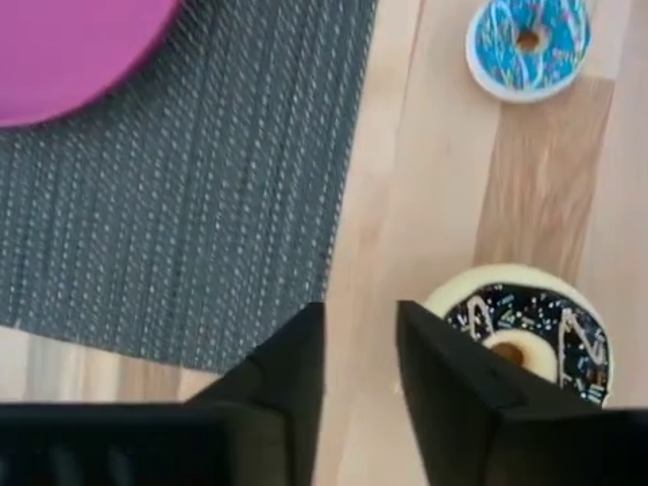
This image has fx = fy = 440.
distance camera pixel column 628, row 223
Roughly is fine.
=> Around 19 cm
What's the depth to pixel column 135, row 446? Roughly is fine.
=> Around 4 cm
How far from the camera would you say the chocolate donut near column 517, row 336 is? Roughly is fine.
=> Around 17 cm
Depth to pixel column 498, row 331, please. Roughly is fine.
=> Around 17 cm
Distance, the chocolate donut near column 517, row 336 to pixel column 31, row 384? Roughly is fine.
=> Around 24 cm
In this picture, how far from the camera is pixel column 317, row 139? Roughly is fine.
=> Around 21 cm
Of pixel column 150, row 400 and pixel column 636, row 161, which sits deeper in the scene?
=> Pixel column 150, row 400
